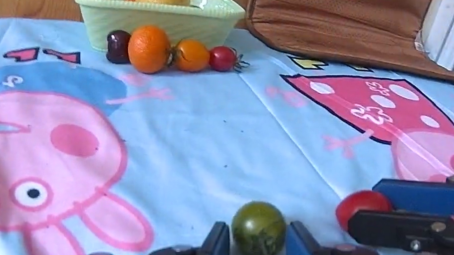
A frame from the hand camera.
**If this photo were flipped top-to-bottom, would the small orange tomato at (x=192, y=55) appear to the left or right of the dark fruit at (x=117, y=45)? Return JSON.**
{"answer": "right"}

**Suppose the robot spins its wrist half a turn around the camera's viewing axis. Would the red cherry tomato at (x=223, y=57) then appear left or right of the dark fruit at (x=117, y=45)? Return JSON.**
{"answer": "left"}

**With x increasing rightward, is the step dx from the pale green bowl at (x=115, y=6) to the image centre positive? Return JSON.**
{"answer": "yes"}

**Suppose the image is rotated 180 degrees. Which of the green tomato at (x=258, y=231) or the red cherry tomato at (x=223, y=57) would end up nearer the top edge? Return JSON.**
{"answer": "the green tomato"}

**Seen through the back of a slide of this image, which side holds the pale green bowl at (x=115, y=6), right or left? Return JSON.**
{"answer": "right"}

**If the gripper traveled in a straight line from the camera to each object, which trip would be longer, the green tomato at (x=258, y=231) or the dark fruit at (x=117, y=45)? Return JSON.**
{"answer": "the dark fruit"}

